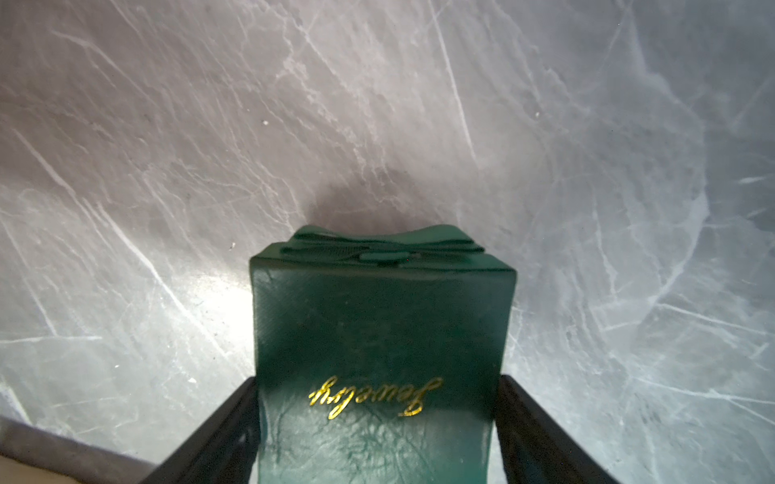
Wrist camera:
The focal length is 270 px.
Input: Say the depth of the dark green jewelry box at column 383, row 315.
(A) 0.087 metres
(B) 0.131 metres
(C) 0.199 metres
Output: (A) 0.087 metres
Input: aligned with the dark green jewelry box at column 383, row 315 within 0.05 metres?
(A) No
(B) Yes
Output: (B) Yes
